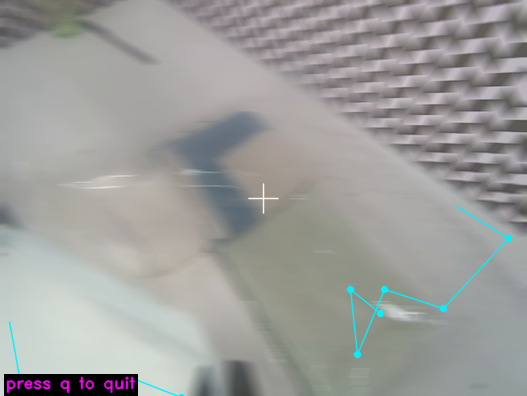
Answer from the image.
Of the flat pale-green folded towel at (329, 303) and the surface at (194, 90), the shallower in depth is the flat pale-green folded towel at (329, 303).
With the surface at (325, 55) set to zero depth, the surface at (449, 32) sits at -0.111 m.
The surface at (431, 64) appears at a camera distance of 0.518 m.
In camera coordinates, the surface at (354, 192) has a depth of 0.555 m.
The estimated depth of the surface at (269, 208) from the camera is 0.490 m.
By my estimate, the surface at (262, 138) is 0.566 m from the camera.
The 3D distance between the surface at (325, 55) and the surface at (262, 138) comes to 0.173 m.
